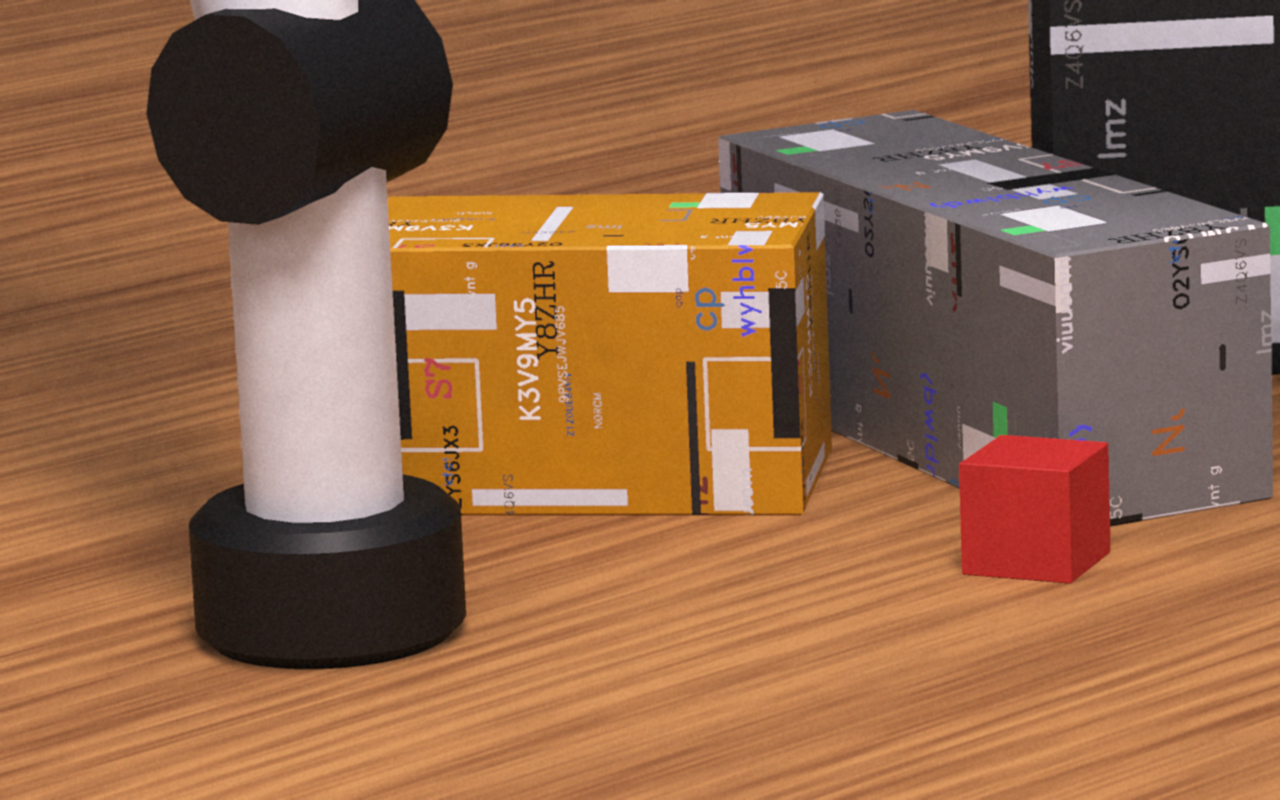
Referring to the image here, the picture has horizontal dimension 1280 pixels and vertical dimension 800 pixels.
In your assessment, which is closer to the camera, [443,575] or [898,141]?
[443,575]

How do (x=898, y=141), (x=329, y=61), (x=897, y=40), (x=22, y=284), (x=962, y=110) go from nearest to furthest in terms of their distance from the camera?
(x=329, y=61) < (x=898, y=141) < (x=22, y=284) < (x=962, y=110) < (x=897, y=40)

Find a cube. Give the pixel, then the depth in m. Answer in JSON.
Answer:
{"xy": [1035, 508], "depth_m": 1.338}

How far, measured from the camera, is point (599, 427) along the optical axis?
4.646 ft

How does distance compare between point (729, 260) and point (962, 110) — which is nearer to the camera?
point (729, 260)

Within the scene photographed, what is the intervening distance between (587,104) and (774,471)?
0.613 m

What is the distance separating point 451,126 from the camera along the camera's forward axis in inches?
77.79

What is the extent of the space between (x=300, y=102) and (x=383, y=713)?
149mm

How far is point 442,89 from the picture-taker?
1295 millimetres

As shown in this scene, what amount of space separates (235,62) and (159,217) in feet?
1.894

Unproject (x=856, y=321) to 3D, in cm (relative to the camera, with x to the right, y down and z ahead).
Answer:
(6.1, -2.2, 147.6)

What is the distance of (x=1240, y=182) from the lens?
1.530 m

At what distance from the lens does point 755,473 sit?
4.635 feet

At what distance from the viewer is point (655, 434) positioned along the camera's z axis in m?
1.414

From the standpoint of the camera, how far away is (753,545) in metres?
1.387

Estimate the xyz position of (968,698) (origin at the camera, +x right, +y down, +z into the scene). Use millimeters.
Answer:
(79, 72, 1248)

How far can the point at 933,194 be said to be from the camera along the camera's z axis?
1.446 metres

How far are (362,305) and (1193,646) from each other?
221mm
